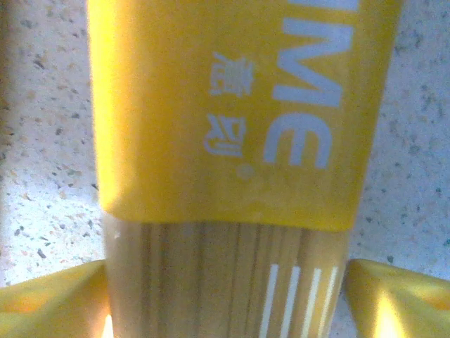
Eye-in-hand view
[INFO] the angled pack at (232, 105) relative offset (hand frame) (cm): 0.0 right, 5.8 up and 0.5 back
